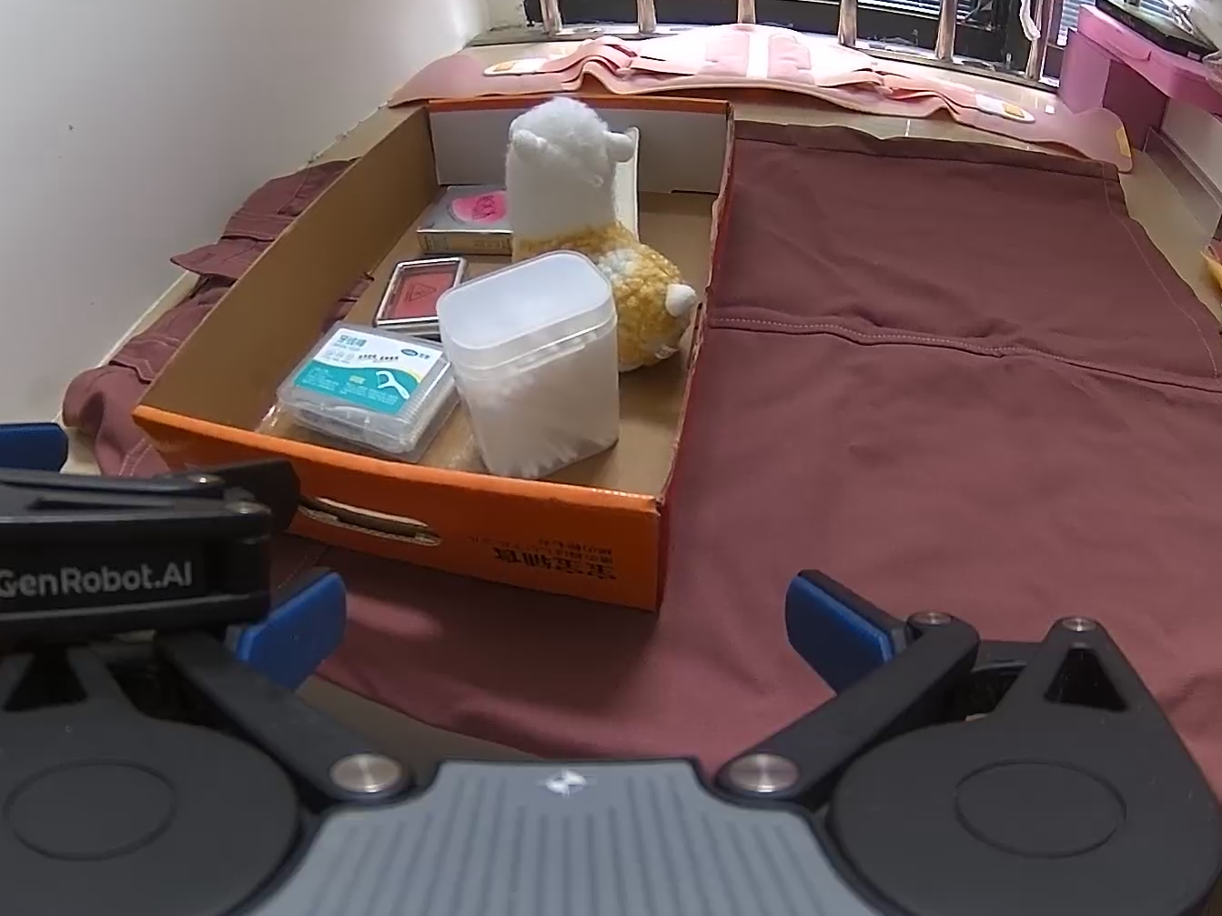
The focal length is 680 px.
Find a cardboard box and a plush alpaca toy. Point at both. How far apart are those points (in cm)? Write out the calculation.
Cardboard box: at (580, 530), depth ≈ 21.3 cm
Plush alpaca toy: at (565, 153), depth ≈ 29.6 cm
Difference in the image plane ≈ 15.7 cm
Depth difference = 29.6 − 21.3 = 8.3 cm
Distance = √(difference in the image plane² + depth difference²) = √(15.7² + 8.3²) = 17.8 cm
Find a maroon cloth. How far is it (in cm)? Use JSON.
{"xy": [100, 399], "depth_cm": 33.7}
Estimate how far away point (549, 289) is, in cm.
25.8
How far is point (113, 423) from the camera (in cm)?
32.5
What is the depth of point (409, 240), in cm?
45.6
